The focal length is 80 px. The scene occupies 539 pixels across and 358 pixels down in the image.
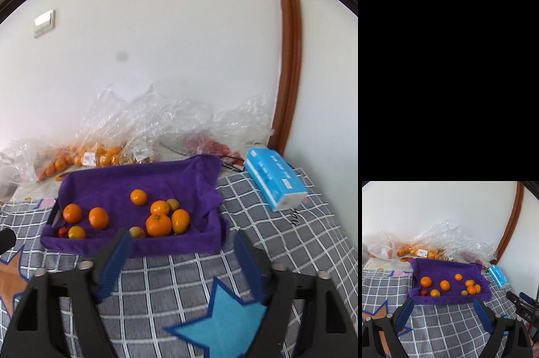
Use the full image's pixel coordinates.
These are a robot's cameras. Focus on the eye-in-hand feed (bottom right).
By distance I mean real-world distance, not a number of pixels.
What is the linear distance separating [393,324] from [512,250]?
2.643 feet

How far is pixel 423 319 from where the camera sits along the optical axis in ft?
0.65

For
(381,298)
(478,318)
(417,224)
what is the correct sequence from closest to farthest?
(381,298), (478,318), (417,224)

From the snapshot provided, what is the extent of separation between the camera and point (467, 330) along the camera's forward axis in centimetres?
20.7

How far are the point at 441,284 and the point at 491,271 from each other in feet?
1.19

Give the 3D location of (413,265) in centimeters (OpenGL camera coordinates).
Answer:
(-14.7, 1.6, -31.4)

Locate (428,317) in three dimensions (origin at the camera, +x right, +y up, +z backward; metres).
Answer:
(-0.062, -0.141, -0.210)

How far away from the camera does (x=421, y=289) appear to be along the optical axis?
276 mm

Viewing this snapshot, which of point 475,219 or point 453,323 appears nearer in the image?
point 453,323

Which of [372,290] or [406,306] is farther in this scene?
[372,290]

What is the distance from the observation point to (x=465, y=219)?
460 millimetres

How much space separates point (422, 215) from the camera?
38.2 cm

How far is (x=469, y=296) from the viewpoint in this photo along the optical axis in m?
0.28

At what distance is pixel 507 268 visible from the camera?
1.996 ft

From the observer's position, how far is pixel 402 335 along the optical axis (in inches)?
5.45

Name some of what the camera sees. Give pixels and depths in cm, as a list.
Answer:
- small red fruit [423,292]: 24.9 cm
- purple towel [445,268]: 41.4 cm
- grey checked cloth [445,324]: 21.2 cm
- blue tissue pack [498,277]: 44.3 cm

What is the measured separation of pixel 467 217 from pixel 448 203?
152mm

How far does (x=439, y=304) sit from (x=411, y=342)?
15.0 cm
